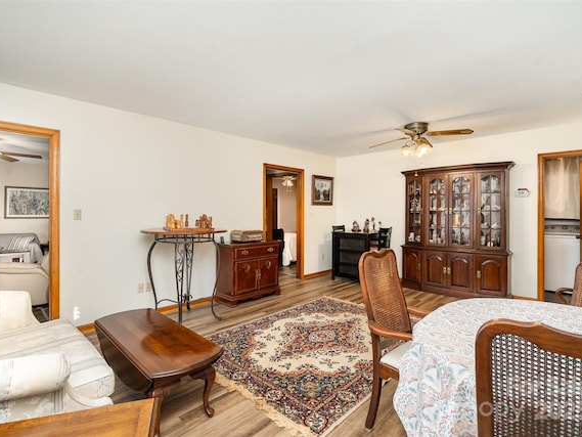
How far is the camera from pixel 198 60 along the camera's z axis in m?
2.30

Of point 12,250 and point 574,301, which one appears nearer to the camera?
point 574,301

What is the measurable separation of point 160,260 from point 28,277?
1.60m

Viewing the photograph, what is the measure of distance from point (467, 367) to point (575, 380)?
1.28ft

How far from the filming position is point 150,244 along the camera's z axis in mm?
3674

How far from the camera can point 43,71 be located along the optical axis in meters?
2.45

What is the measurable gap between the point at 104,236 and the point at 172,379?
7.46ft

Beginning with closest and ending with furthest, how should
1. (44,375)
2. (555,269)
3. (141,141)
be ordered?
1. (44,375)
2. (141,141)
3. (555,269)

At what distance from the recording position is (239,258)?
414cm

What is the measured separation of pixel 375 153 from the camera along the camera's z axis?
5787 mm

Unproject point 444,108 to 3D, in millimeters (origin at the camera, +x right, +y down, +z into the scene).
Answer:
(1692, -1208, 3338)

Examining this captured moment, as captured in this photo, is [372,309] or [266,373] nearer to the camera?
[372,309]

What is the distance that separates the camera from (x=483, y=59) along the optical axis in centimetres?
230

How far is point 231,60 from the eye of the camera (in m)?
2.30

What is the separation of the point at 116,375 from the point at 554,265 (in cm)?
608

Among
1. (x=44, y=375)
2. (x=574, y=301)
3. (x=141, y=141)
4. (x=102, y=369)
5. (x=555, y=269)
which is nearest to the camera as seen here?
(x=44, y=375)

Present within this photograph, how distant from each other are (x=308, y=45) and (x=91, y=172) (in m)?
2.64

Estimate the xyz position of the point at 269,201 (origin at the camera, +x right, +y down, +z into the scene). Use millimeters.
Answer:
(-468, -375, 6453)

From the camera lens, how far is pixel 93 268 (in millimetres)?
3224

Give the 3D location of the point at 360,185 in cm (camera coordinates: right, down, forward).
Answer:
(140, -66, 607)

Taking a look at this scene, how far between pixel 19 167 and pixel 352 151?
6763 millimetres

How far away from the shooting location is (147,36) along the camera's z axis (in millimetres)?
1970

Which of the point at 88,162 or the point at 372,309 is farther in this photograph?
the point at 88,162
